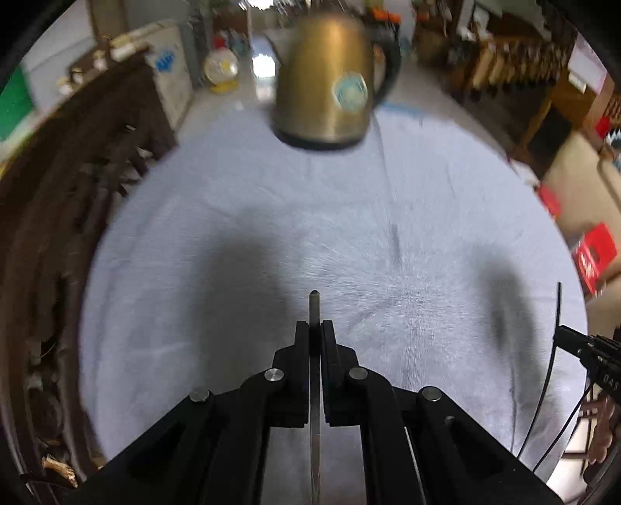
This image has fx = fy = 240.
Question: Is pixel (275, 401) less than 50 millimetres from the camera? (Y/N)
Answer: N

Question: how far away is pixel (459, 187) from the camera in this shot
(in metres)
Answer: Around 0.327 metres

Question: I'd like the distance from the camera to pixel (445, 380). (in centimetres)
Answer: Around 20.3 centimetres

